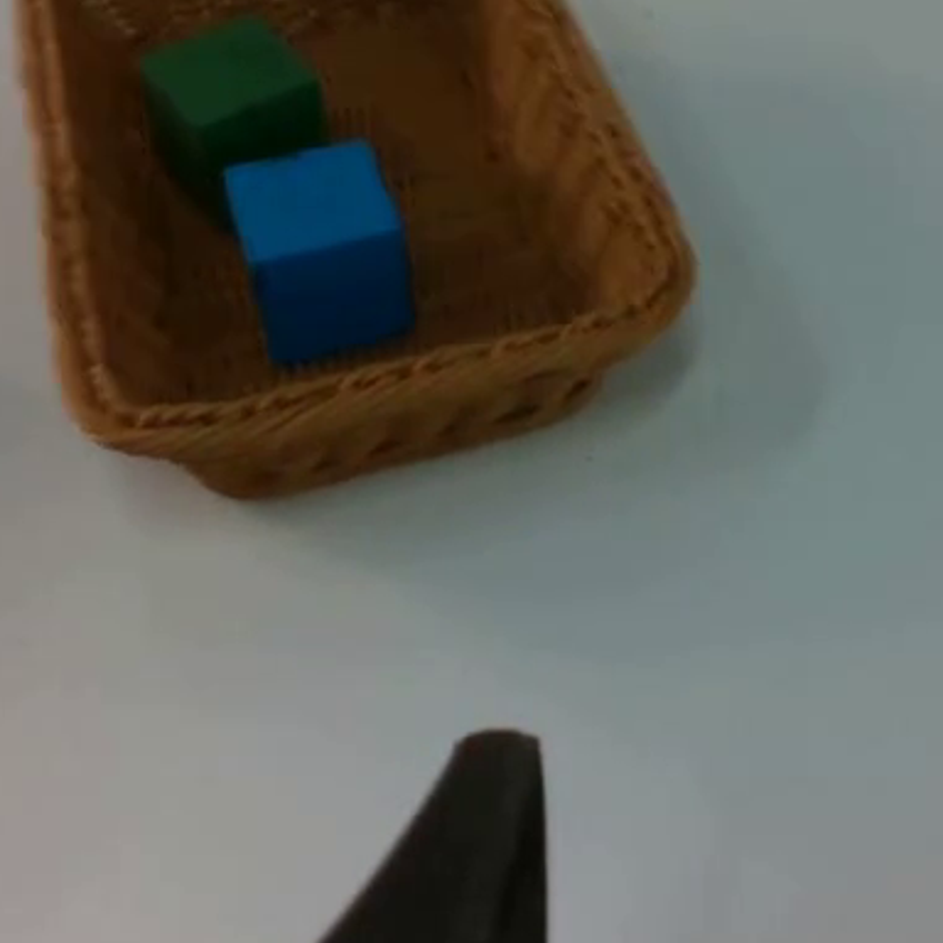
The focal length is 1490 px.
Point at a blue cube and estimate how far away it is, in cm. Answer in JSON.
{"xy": [320, 224], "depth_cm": 49.4}
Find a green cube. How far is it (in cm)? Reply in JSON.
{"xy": [232, 94], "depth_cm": 53.6}
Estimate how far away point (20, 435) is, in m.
0.516
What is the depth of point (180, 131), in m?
0.541
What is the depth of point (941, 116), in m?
0.625
